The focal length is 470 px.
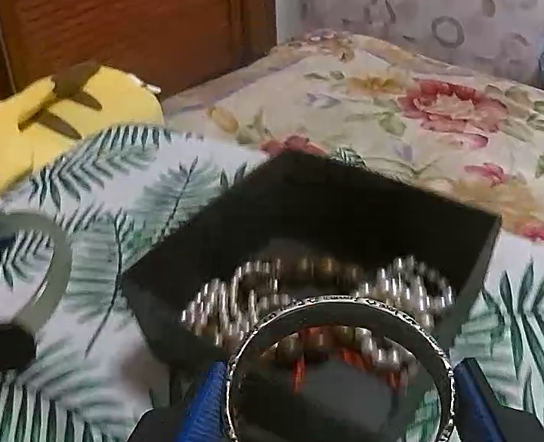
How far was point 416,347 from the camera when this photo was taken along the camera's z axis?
0.12 meters

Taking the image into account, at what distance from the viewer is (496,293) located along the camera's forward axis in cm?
23.4

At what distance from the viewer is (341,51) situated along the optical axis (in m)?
1.30

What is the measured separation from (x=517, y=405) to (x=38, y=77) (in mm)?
984

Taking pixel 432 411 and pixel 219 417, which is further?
pixel 432 411

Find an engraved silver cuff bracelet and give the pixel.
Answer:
(441,424)

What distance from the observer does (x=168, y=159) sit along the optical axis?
383 mm

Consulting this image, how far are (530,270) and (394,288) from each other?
9.5 cm

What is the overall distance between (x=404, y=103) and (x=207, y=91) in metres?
0.47

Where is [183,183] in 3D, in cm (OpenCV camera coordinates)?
(-6.7, -2.9, 35.2)

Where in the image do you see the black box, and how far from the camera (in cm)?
[464, 212], 21.0 cm

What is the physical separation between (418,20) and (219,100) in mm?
1336

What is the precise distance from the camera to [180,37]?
1.16 meters

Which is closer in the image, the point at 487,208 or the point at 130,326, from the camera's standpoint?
the point at 130,326

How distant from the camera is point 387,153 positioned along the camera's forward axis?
0.90m

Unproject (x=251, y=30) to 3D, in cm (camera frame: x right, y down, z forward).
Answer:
(-7.8, -59.1, 136.9)

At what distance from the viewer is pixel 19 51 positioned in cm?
79.3

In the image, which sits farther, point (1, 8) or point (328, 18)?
point (328, 18)

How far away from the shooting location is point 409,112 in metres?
1.04
